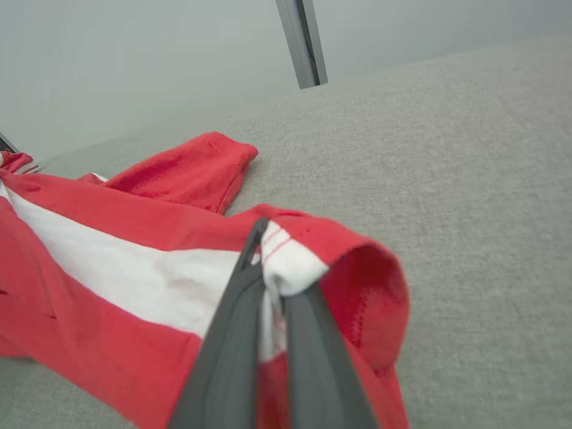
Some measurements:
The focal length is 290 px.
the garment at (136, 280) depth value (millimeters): 151
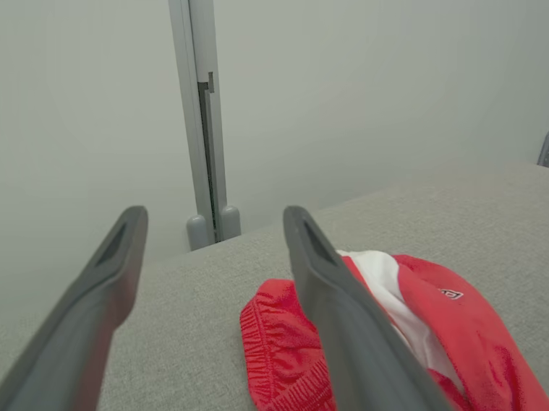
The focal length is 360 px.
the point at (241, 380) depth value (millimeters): 242
